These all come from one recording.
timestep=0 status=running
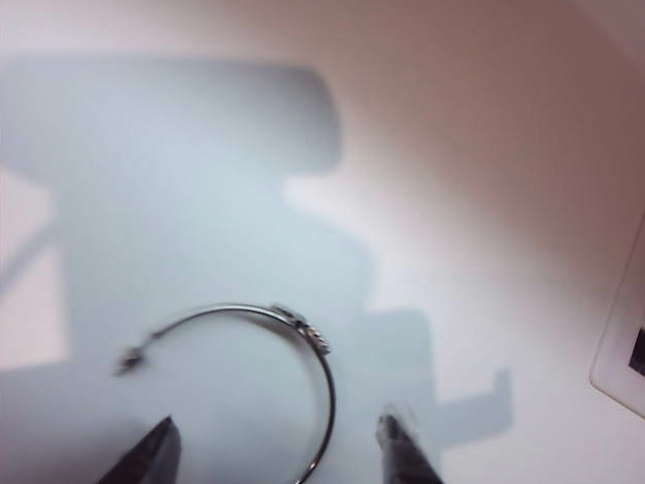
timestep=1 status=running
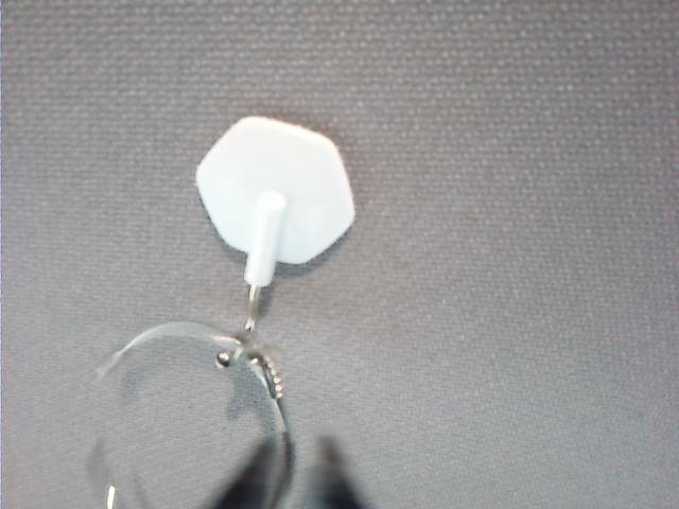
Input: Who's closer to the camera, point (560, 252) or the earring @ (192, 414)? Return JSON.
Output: {"answer": "point (560, 252)"}
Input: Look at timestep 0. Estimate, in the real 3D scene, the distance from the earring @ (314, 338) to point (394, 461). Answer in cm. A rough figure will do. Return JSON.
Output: {"answer_cm": 5}
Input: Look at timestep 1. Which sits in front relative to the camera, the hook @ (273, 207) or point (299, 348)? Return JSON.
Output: {"answer": "hook @ (273, 207)"}
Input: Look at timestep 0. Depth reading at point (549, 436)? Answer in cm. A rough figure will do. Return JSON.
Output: {"answer_cm": 16}
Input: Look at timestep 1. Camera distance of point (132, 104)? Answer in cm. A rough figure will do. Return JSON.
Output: {"answer_cm": 9}
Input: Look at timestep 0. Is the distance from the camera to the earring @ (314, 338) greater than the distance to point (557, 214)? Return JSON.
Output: {"answer": false}
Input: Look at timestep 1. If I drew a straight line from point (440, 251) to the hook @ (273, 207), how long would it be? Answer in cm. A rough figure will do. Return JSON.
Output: {"answer_cm": 3}
